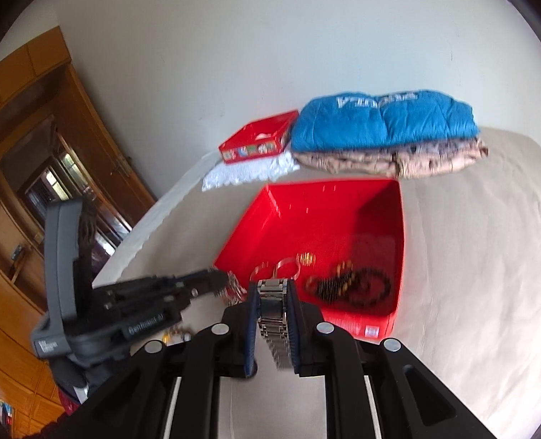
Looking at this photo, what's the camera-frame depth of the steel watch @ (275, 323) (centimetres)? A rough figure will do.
about 11 centimetres

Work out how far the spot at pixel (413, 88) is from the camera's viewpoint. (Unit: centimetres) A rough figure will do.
about 50 centimetres

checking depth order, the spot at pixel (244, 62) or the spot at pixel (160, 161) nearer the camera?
the spot at pixel (244, 62)

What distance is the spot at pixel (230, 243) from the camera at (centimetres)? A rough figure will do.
about 34 centimetres

